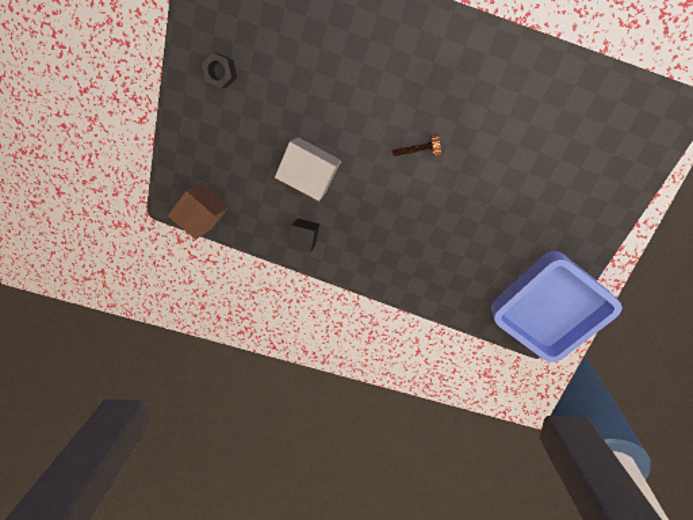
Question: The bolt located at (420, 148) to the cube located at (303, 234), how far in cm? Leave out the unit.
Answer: 13.9

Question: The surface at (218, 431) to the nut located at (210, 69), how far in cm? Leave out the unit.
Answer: 137.1

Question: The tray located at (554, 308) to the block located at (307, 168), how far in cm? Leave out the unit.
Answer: 28.8

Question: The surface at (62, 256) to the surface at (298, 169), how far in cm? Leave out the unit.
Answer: 33.4

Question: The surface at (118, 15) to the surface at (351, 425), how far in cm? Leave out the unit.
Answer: 125.8

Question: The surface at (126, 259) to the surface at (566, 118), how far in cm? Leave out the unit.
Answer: 48.5

